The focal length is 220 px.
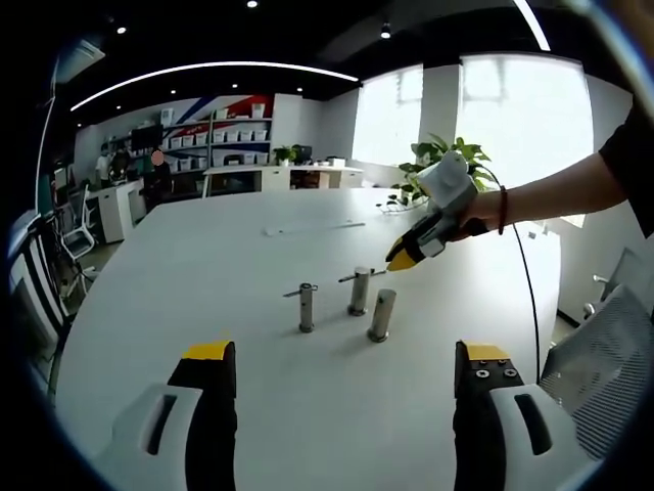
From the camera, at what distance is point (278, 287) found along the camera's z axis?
1.050ft

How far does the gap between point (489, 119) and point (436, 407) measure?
9.641 ft

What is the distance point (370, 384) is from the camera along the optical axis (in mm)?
183

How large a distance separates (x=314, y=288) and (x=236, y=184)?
14.759 feet

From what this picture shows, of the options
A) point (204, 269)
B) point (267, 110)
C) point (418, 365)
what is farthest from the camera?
point (267, 110)

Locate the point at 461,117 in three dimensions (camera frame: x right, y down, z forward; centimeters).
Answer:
(158.6, -172.9, 212.5)

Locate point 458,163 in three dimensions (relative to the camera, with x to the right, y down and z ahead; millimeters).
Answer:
(149, -108, 229)

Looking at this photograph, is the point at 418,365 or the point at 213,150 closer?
the point at 418,365

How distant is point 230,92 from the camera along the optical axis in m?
3.685

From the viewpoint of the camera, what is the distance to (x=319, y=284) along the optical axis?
13.31 inches

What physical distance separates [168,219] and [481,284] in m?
0.924

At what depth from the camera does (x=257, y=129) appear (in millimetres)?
4301

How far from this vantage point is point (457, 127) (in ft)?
7.178

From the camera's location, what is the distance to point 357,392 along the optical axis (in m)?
0.174

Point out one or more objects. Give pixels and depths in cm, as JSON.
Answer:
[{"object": "pins", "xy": [359, 291], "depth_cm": 26.7}]

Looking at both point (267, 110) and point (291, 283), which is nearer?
point (291, 283)

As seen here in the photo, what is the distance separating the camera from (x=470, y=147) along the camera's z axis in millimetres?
688

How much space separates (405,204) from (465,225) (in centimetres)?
52.2
